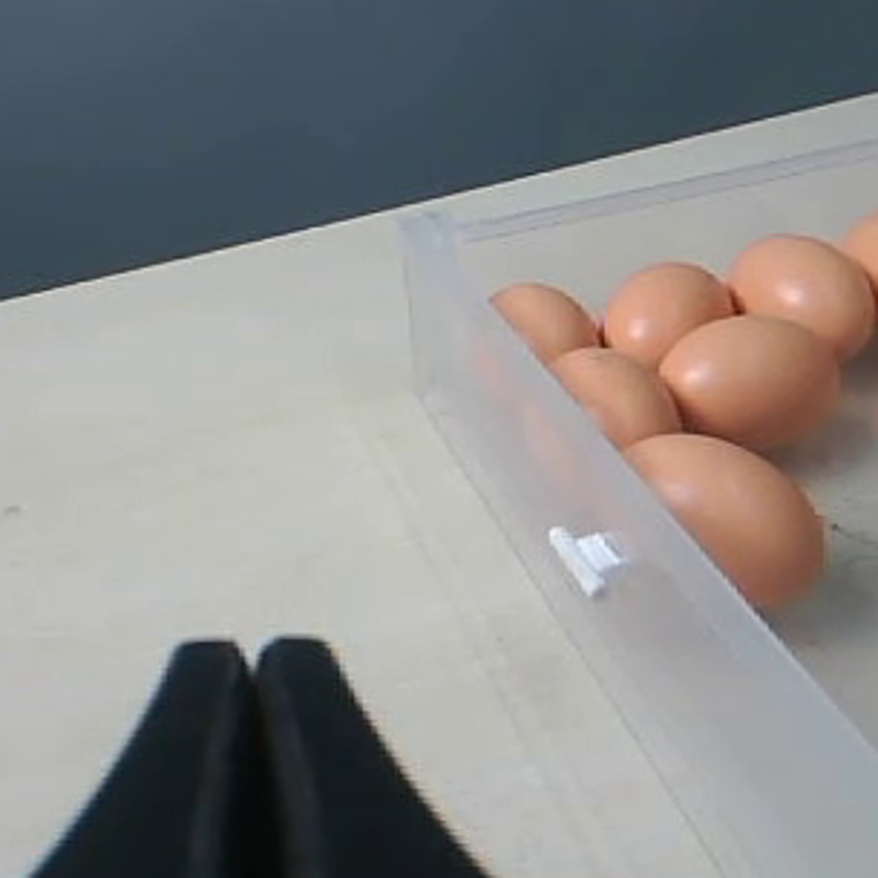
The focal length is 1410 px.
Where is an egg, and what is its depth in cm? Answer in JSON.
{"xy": [747, 513], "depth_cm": 35.5}
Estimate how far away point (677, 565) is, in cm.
29.5
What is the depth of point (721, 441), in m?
0.387
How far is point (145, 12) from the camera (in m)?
1.011
